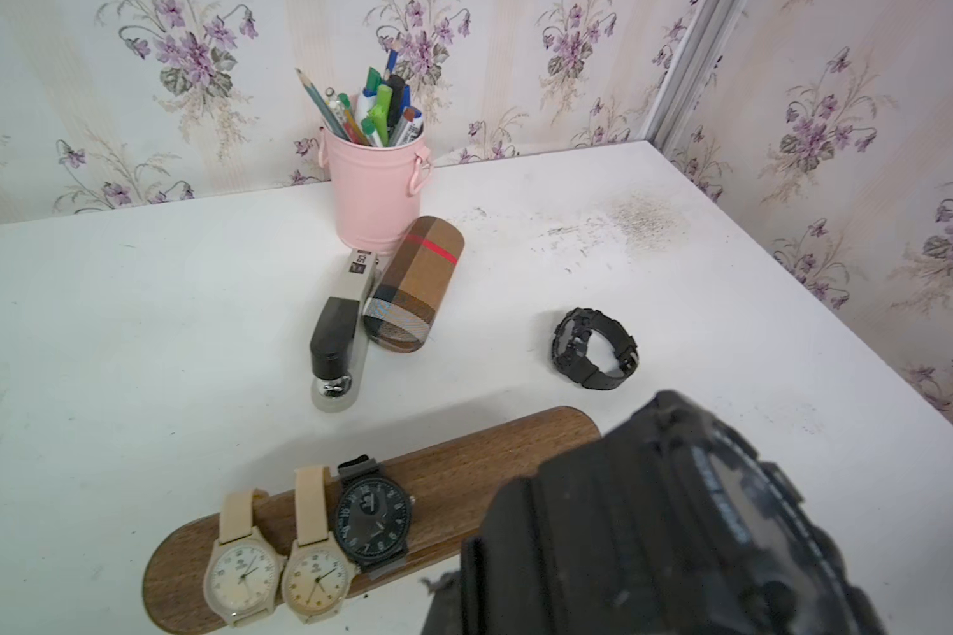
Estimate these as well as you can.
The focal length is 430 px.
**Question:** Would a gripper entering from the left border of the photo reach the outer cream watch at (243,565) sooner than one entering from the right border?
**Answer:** yes

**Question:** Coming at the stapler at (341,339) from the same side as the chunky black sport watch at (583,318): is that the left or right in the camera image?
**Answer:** right

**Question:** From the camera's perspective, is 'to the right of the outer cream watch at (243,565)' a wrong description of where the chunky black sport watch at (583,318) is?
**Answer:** no

